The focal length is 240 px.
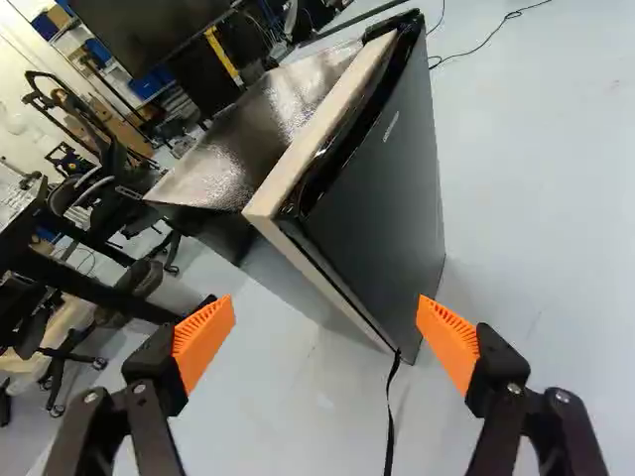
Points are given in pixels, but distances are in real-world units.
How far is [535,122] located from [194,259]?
220.7 centimetres

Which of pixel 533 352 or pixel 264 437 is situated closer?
pixel 533 352

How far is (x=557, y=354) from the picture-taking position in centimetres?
67.4

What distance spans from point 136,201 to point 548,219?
6.655 ft

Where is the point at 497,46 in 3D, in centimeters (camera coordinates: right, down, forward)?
(127.0, -150.8, 171.8)

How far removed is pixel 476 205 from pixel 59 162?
3.477 m

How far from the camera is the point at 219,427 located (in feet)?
3.122

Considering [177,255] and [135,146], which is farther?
[135,146]

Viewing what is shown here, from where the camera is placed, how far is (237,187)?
1.046ft

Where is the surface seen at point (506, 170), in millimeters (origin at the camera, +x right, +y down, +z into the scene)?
(833, -362, 1093)

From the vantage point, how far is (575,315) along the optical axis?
0.705m

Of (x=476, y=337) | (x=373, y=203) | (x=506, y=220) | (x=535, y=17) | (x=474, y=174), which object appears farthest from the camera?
(x=535, y=17)

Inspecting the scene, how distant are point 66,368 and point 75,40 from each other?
12.119ft

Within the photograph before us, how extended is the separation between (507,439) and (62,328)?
110.30 inches

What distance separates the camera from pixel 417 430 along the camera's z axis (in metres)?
0.705

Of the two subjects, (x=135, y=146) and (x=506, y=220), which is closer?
(x=506, y=220)

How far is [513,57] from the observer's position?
156.6 centimetres

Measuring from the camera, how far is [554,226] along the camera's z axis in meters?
0.873

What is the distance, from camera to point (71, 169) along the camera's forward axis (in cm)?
233.9

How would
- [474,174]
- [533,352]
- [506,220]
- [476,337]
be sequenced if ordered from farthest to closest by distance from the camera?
[474,174], [506,220], [533,352], [476,337]

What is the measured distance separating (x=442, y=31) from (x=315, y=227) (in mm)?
3055

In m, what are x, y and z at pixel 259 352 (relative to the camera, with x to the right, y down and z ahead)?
(-0.308, 0.475, 1.070)

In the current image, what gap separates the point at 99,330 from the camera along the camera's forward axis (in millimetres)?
1732
